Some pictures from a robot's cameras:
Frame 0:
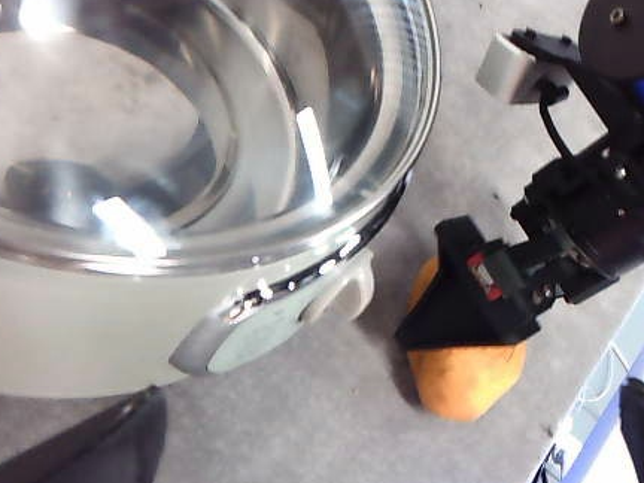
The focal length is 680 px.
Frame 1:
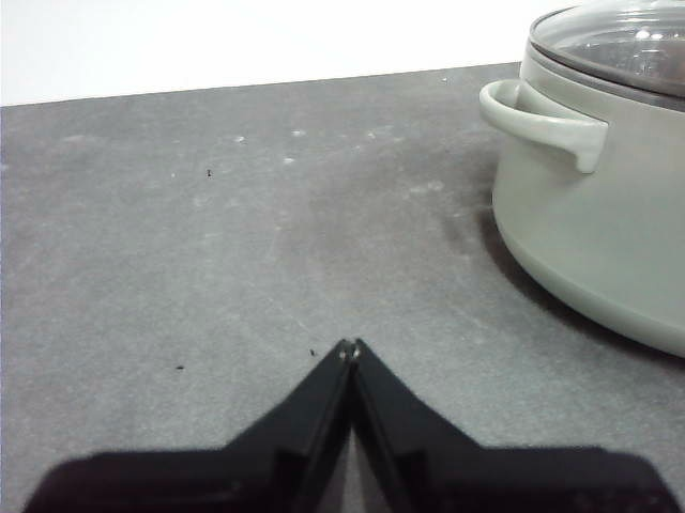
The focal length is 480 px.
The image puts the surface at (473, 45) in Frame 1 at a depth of 0.705 m.
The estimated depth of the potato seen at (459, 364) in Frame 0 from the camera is 0.339 m.
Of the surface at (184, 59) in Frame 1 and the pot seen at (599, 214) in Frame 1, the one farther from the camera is the surface at (184, 59) in Frame 1.
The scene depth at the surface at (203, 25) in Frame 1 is 0.637 m.
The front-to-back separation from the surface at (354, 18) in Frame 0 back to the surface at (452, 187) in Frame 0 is 0.149 m.
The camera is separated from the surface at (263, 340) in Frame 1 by 0.280 m.
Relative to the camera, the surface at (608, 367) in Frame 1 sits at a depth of 0.257 m.
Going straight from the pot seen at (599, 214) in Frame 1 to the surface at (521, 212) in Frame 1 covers 0.055 m.
